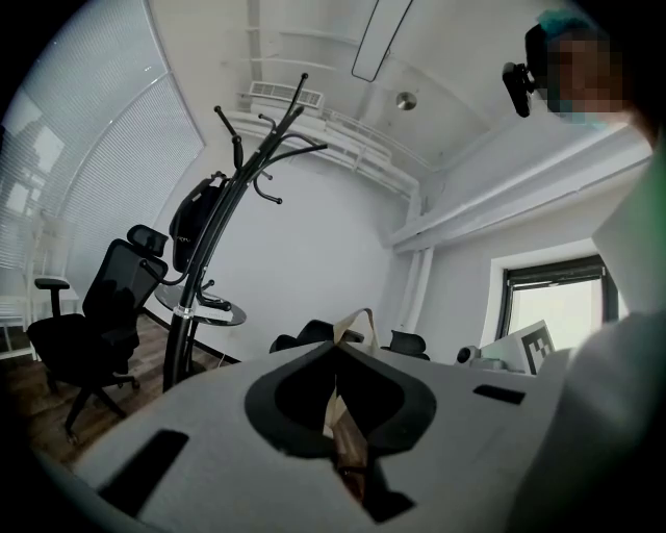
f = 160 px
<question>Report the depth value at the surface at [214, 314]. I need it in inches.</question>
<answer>33.8</answer>
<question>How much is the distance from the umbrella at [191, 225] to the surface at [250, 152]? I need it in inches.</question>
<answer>86.4</answer>
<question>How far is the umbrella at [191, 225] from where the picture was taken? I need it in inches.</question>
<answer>14.7</answer>
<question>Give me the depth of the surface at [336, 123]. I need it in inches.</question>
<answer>61.4</answer>
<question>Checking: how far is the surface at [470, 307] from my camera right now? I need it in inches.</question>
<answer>41.2</answer>
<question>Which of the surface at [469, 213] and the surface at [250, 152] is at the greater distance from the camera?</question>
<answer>surface at [250, 152]</answer>
